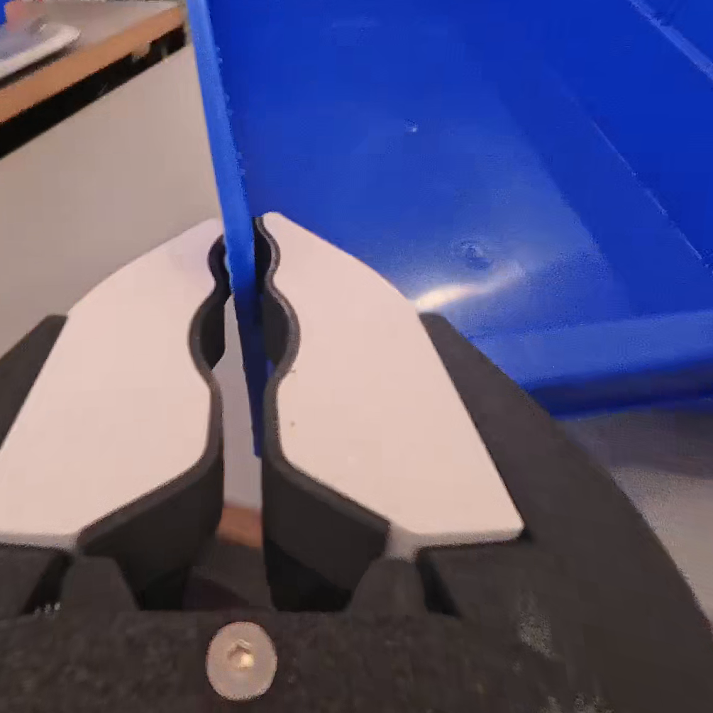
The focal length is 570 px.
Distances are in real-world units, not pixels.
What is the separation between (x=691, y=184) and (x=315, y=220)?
0.493ft

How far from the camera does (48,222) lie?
408 millimetres

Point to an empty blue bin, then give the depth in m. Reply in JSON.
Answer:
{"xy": [454, 98], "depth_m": 0.272}

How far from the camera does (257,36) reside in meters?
0.273

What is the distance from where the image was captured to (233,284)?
11.4 cm

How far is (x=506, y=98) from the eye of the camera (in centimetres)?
27.9

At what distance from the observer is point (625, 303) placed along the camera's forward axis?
233 millimetres

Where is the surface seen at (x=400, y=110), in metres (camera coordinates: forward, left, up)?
(0.263, -0.020, 0.118)

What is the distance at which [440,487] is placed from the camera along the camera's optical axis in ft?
0.244

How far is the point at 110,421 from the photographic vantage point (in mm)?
74

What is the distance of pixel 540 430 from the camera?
0.273ft

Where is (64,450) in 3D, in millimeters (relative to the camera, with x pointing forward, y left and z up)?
(69, 37, -12)
